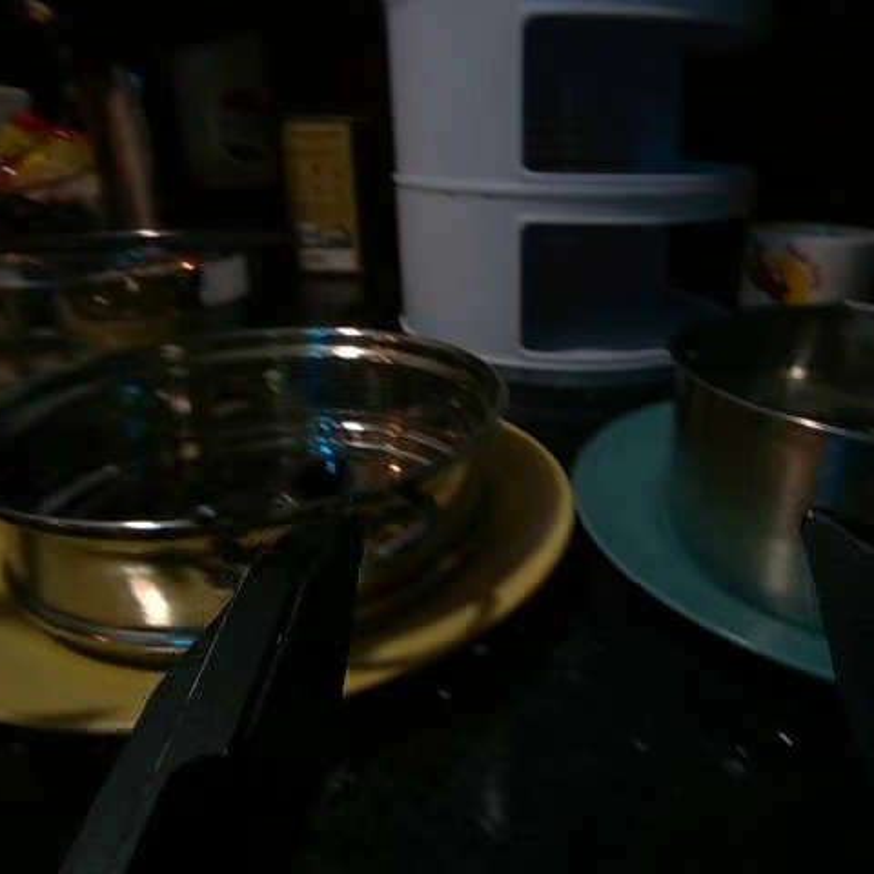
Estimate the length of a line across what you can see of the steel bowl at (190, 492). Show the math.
Actual size ≈ 13.9 cm
Edge pixels: (12, 535), (498, 420)
Apparent size = √((498 − 12)² + (535 − 420)²) = 499 px
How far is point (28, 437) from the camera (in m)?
0.244
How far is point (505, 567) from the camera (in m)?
0.229
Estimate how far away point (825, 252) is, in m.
0.446
